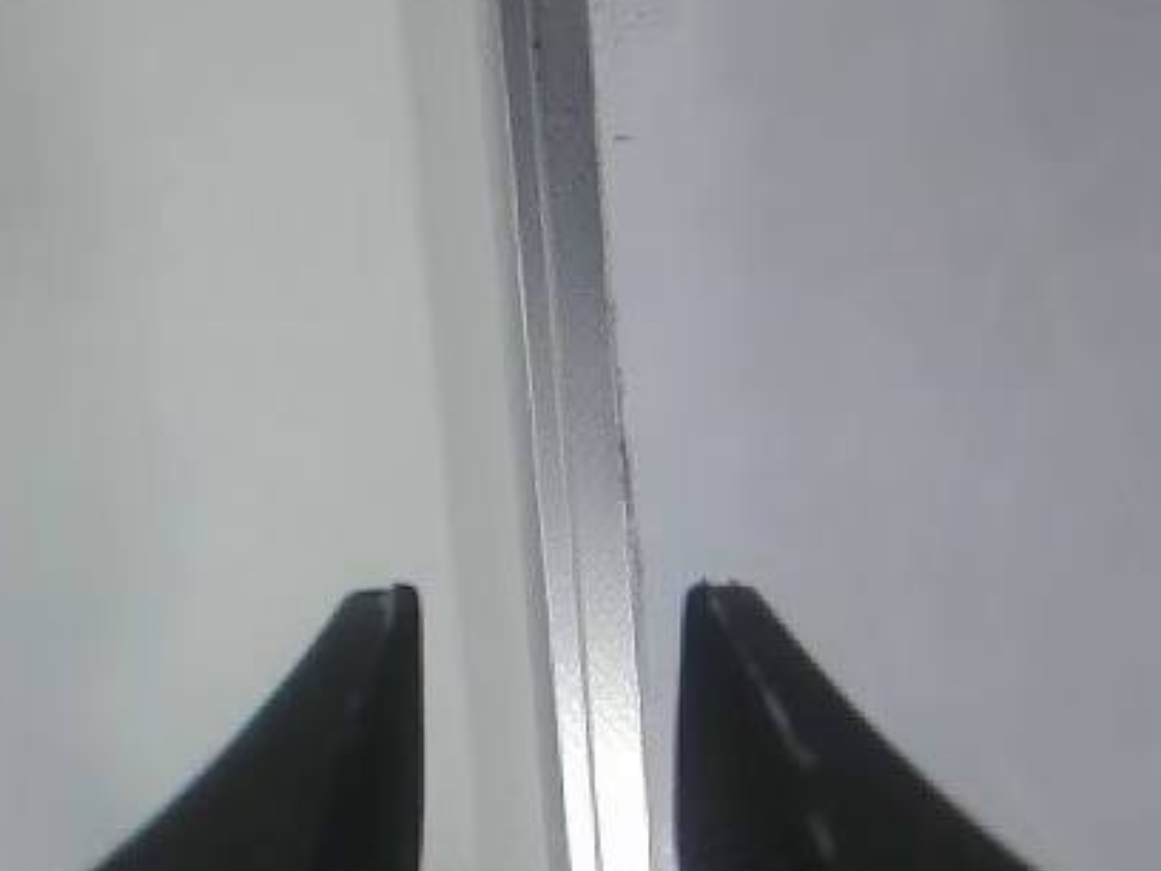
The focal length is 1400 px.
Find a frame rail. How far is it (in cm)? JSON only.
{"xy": [570, 399], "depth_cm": 31.7}
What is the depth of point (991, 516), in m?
0.33
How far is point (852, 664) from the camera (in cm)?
33.3
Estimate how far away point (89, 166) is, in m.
0.30
